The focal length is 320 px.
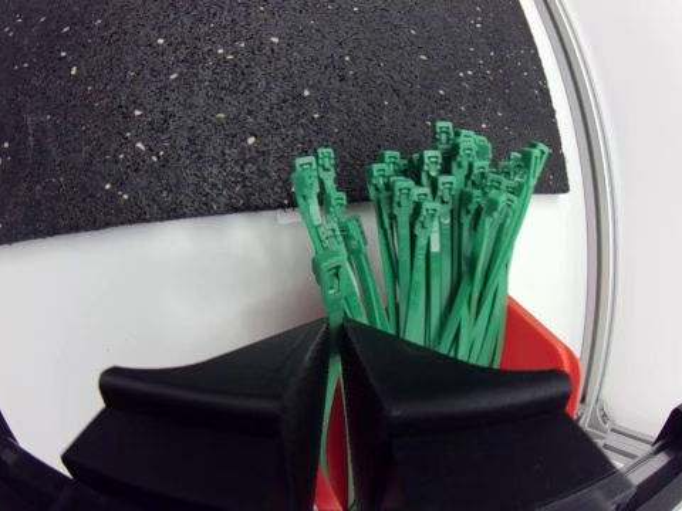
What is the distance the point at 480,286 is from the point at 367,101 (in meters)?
0.138

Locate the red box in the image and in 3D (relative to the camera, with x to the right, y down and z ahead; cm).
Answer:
(540, 349), at (10.9, 5.3, 14.7)

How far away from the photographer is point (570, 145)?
0.322 meters

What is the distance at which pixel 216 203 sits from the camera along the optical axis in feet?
0.544

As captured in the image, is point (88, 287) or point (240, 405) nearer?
point (240, 405)

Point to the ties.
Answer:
(445, 226)

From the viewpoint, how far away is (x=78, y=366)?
14.4cm

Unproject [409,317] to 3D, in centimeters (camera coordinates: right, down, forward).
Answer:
(3.0, 2.7, 13.5)

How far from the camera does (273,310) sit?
192mm

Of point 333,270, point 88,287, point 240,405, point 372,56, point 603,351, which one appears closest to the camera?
point 240,405

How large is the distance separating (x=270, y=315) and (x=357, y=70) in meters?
0.170

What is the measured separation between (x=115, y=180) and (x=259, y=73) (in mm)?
105

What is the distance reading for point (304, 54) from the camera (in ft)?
0.582

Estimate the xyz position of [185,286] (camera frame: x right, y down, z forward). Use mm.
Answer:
(-89, 18, 171)

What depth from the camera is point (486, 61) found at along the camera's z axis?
0.788ft

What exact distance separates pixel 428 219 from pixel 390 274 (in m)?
0.029

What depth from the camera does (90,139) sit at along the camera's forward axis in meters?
0.133

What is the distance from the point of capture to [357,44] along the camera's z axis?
0.191 meters

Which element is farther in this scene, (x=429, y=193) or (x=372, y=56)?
(x=372, y=56)
